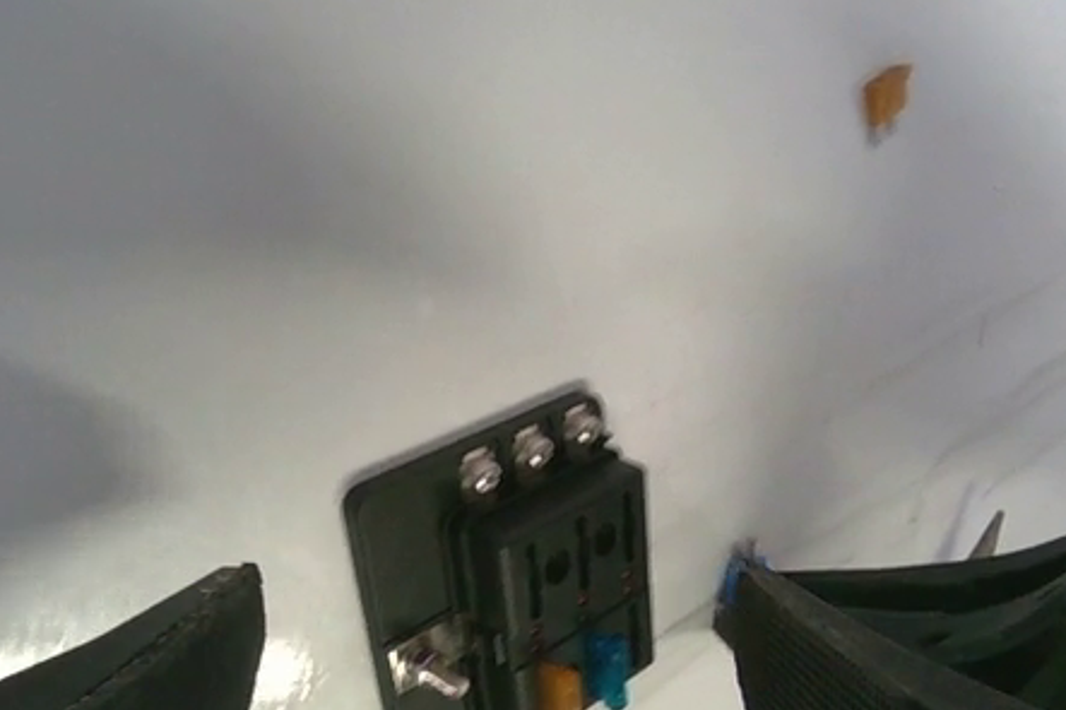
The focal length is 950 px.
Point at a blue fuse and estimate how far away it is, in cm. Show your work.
Pixel: (605, 651)
Endpoints: (607, 634), (607, 706)
Span in pixels = 706 − 634 = 72 px
Actual span ≈ 1.7 cm
Distance from the camera = focal length × actual span ÷ span in pixels = 950 × 1.7 ÷ 72 = 22.4 cm
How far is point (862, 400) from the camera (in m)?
0.312
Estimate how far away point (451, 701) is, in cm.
21.6
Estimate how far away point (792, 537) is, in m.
0.304
